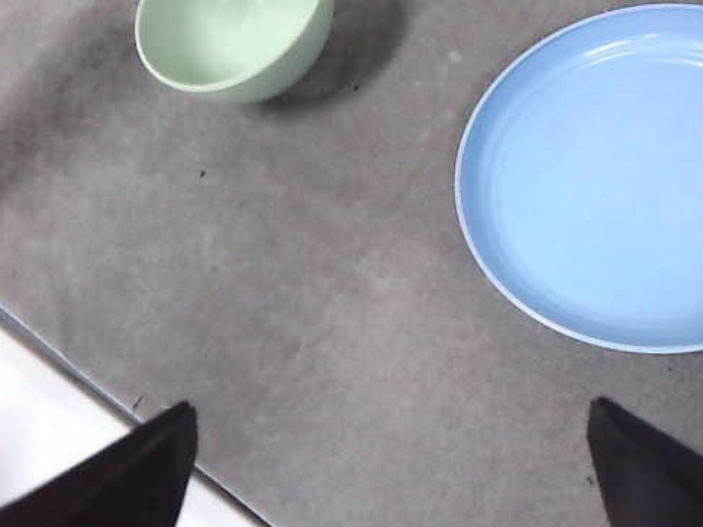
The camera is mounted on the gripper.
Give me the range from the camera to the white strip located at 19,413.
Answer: 44.1 centimetres
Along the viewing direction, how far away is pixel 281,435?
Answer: 37.2 centimetres
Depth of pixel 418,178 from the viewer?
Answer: 40.1 centimetres
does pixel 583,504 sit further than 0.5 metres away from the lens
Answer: nope
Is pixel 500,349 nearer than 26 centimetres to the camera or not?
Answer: nope
